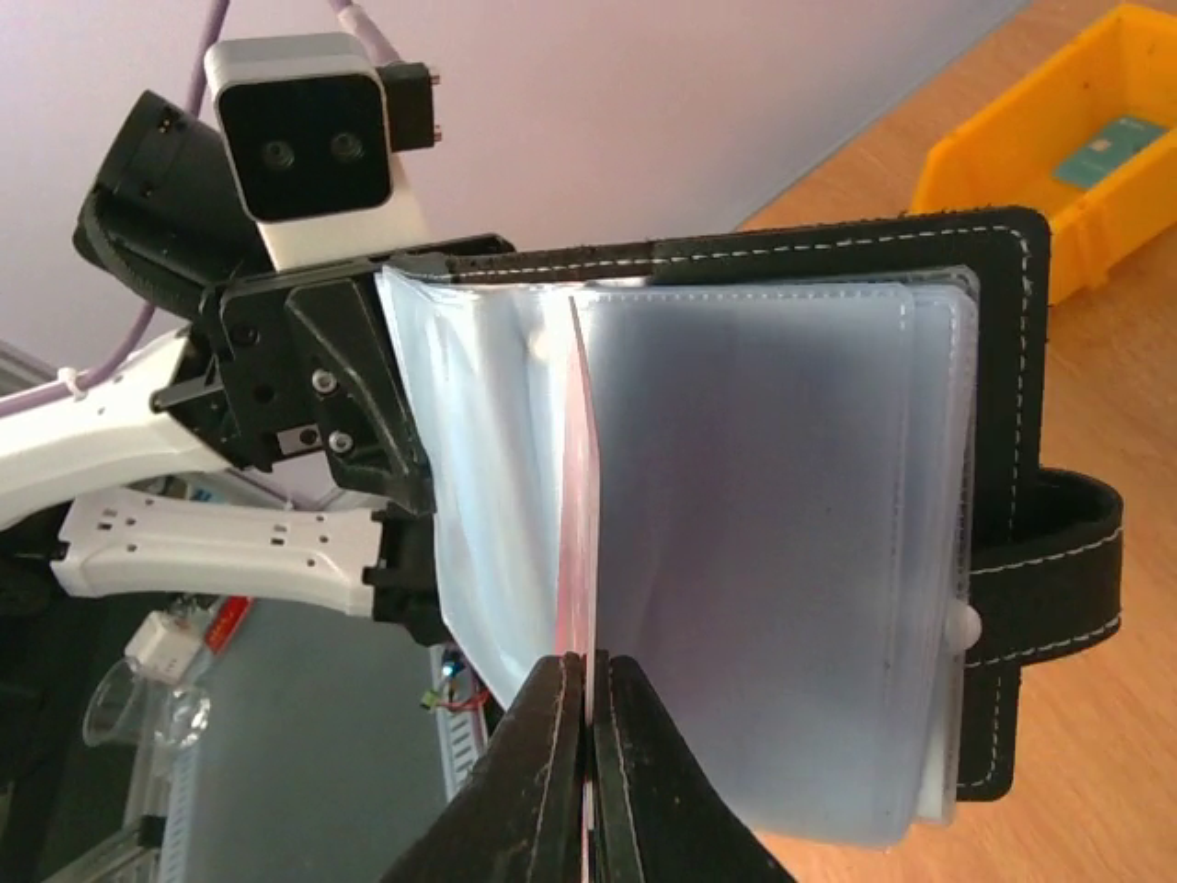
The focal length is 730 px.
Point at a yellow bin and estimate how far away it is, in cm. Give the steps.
Position in the image: (1052, 148)
Edges: (1020, 82), (1143, 243)
Span in pixels = sqrt((1143 - 1020)**2 + (243 - 82)**2) = 203 px
Physical span ~ 13.1 cm
Distance = focal length * physical span / span in pixels = 730 * 13.1 / 203 = 47.1 cm
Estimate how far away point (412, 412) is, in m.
0.17
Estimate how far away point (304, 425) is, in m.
0.24
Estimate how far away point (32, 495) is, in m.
0.39
